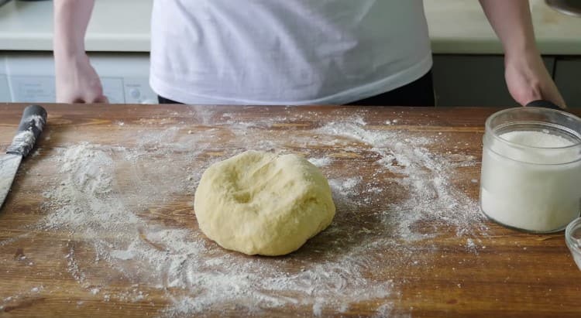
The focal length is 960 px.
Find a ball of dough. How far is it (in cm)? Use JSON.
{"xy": [263, 203], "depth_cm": 116.8}
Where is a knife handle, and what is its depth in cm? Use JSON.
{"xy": [28, 130], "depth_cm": 136.7}
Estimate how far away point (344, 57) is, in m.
1.46
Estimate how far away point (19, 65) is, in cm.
187.5
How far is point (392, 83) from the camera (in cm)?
148.7
